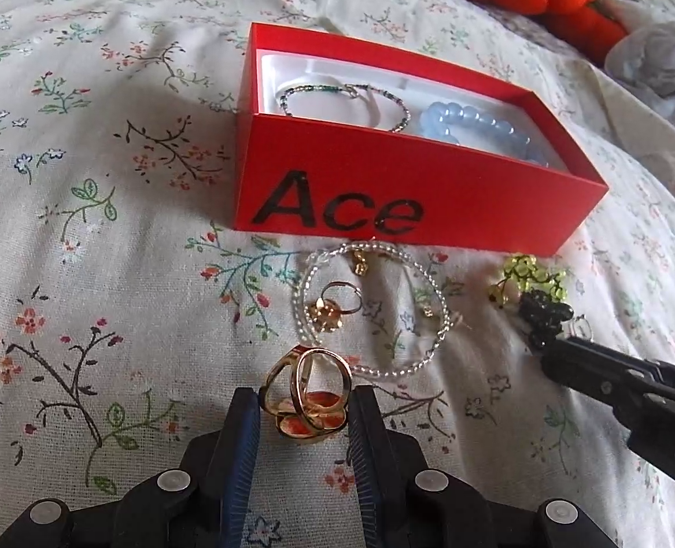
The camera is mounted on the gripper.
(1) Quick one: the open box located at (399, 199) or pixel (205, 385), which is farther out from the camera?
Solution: The open box located at (399, 199).
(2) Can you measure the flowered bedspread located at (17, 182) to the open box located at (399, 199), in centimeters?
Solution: Roughly 16.4 cm.
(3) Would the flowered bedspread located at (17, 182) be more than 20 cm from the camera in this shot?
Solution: No.
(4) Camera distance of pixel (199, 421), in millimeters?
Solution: Roughly 118 mm.
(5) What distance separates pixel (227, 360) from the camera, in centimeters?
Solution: Roughly 13.5 cm.
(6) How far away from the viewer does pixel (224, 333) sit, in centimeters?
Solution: Roughly 14.2 cm.
